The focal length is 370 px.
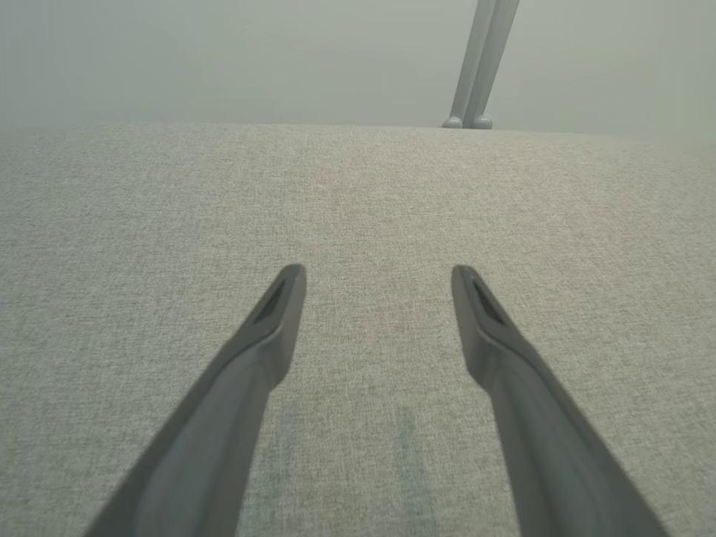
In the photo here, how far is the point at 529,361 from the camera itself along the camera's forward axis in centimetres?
7.2

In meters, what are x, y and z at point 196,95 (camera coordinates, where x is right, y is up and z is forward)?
(-0.264, 0.285, 0.587)

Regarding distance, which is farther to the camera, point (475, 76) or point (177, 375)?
point (475, 76)

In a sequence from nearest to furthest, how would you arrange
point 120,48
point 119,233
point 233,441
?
point 233,441 → point 119,233 → point 120,48

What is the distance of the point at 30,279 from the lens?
0.623ft

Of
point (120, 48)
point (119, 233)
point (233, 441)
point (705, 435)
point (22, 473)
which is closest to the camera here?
point (233, 441)

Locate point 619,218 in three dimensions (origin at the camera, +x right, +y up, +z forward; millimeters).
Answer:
(192, 36, 256)

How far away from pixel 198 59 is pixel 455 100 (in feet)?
1.443

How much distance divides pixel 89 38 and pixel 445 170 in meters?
0.571

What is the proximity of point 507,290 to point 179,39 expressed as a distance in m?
0.595

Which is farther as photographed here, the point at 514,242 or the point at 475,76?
the point at 475,76

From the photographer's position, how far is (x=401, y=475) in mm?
140

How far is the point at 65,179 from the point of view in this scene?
0.253m

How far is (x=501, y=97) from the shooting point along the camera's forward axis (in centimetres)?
66.3

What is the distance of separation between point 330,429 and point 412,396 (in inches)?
1.50

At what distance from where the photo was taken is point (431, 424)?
0.152 metres

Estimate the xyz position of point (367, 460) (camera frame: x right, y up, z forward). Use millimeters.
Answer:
(4, -74, 142)

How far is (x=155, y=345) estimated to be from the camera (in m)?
0.168

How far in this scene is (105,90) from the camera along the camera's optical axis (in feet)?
1.848

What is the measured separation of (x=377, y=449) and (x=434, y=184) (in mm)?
191

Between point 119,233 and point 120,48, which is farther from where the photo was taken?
point 120,48

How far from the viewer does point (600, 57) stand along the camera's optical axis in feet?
2.043

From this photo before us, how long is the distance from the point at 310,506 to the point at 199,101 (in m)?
0.637
